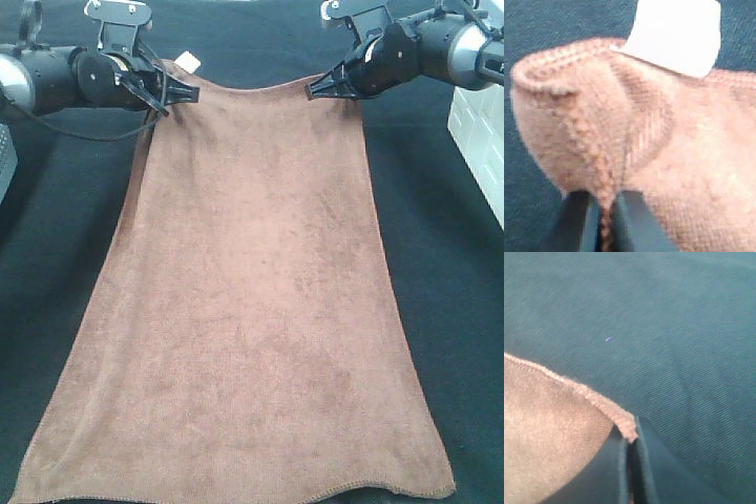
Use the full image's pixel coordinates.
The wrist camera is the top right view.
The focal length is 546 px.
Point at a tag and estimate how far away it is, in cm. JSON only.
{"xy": [671, 21], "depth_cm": 28.0}
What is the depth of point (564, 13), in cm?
29.1
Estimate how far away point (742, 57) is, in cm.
26.8
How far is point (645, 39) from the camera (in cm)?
26.7
